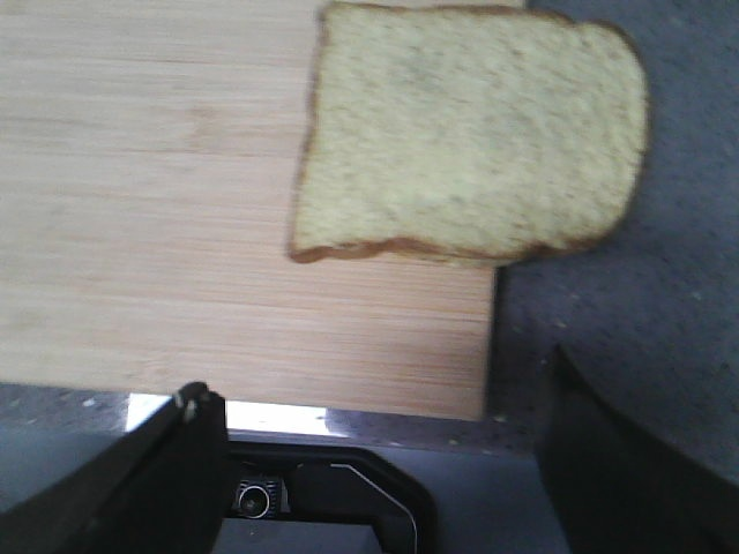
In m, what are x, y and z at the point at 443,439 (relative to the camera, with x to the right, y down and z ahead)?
(0.034, 0.078, 0.252)

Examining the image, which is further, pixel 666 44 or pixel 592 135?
pixel 666 44

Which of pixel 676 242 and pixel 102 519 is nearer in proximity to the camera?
pixel 102 519

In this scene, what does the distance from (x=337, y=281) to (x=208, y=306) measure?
2.37 inches

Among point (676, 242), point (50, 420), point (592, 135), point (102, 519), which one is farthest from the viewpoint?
point (50, 420)

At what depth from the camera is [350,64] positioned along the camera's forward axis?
0.250m

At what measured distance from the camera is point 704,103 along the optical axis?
10.43 inches

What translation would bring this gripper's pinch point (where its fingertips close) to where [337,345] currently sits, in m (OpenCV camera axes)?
(-0.015, 0.004, 0.132)

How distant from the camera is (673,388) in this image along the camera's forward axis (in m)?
0.245

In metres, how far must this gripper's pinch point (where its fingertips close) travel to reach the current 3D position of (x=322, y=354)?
0.135

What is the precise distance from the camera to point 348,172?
0.245 meters

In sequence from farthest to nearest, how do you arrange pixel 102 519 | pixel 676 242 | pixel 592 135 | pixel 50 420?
pixel 50 420
pixel 676 242
pixel 592 135
pixel 102 519

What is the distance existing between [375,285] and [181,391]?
0.491ft

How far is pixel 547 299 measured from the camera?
0.847 ft

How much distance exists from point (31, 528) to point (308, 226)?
18.6 cm

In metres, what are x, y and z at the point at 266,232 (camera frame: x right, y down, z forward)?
(-0.046, -0.014, 0.261)

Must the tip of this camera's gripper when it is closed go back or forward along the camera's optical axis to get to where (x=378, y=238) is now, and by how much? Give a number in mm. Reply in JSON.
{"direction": "forward", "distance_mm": 120}

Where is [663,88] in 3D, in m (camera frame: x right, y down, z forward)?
(0.139, -0.082, 0.268)

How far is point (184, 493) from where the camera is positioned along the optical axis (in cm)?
9.5

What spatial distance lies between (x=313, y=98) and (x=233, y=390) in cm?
13.4

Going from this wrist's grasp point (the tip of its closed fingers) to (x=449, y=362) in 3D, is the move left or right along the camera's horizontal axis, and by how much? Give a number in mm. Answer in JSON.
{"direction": "right", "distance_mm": 33}

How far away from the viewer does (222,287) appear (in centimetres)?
25.9

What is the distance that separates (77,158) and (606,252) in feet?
0.830

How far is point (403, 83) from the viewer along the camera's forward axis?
24.6 centimetres

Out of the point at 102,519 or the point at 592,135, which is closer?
the point at 102,519

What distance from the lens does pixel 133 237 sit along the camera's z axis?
26.8 centimetres

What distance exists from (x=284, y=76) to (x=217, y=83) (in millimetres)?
33
